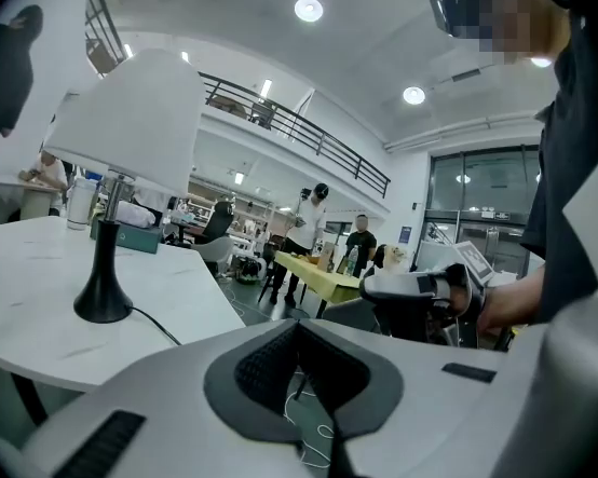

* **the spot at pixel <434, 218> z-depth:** 3.44 m.
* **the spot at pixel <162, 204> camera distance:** 1.44 m.
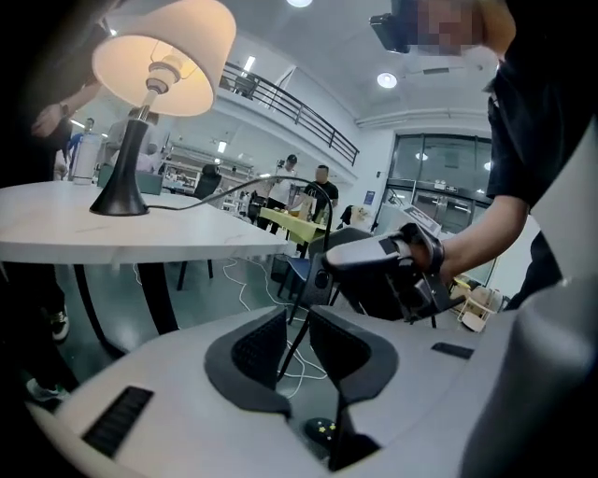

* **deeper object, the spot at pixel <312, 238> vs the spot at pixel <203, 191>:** The spot at pixel <203, 191>.
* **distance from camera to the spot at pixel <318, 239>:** 0.77 m.
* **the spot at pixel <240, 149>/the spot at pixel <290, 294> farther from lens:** The spot at pixel <240, 149>.
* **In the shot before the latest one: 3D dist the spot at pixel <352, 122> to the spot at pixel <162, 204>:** 4.89 m.
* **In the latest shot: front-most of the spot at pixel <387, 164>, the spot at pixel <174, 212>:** The spot at pixel <174, 212>.
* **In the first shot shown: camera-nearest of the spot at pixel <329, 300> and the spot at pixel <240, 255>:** The spot at pixel <329, 300>.
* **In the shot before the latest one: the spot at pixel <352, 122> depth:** 3.96 m.
